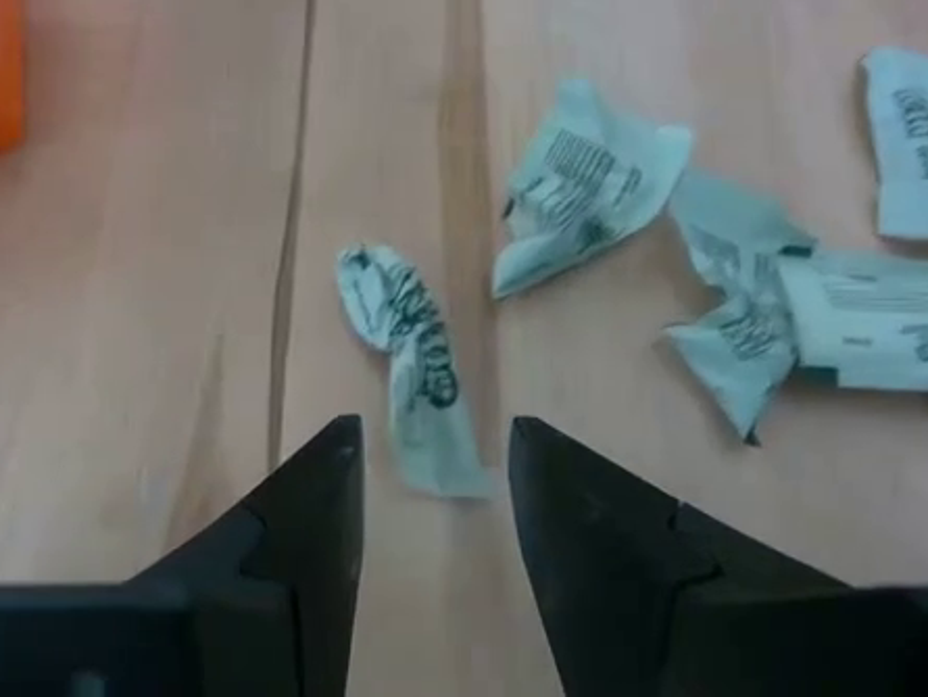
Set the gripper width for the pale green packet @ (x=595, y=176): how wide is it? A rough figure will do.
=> Somewhere near 1 in.
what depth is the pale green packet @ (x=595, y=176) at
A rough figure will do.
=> 6 in from the camera.
